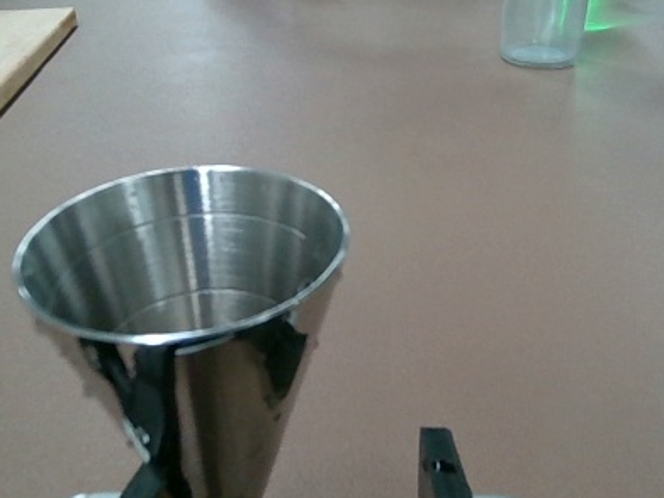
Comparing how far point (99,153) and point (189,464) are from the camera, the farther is point (99,153).
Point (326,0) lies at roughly 0.832 m from the camera.
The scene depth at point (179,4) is 0.813 m.
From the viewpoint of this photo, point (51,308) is 0.117 m away.
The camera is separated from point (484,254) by 0.307 m.
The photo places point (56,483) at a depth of 0.201 m.
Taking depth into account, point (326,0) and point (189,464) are 0.799 m apart.
